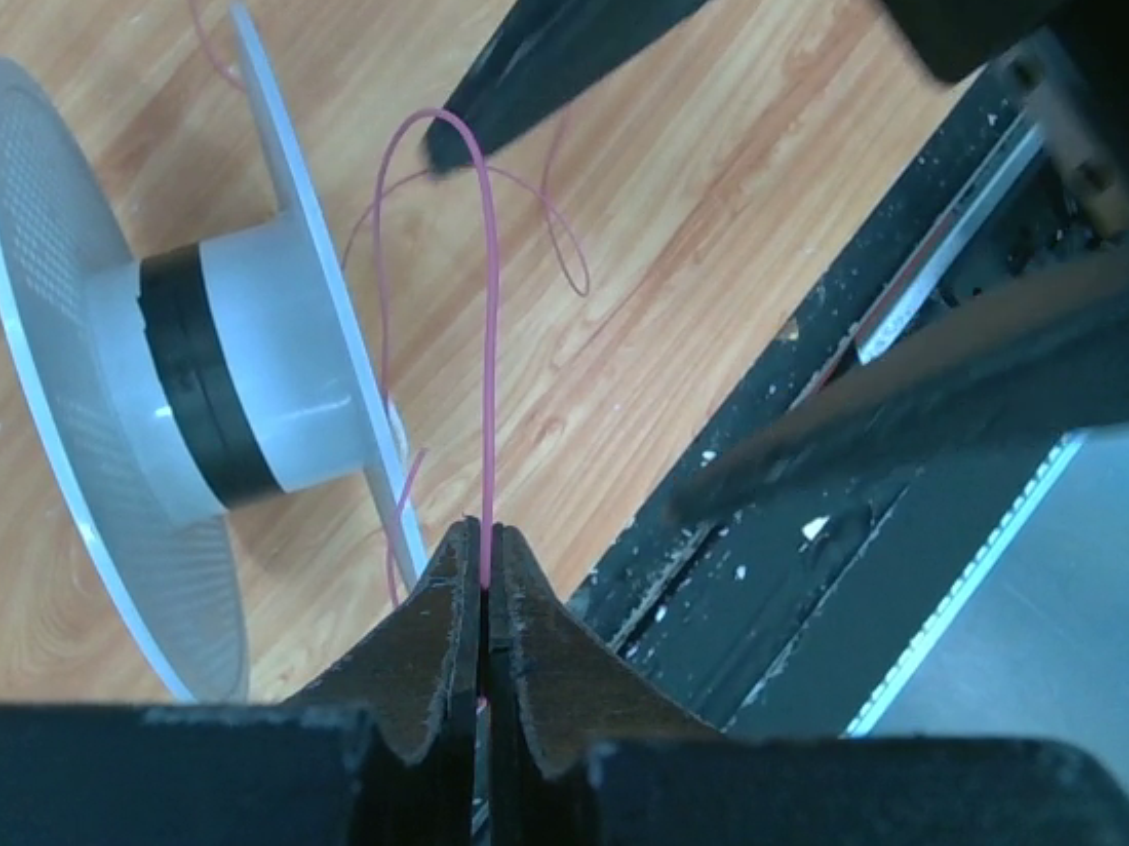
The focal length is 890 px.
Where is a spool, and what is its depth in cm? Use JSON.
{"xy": [189, 354], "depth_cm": 23.4}
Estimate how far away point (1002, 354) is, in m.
0.107
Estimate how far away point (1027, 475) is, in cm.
44.4
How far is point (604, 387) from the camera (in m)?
0.404
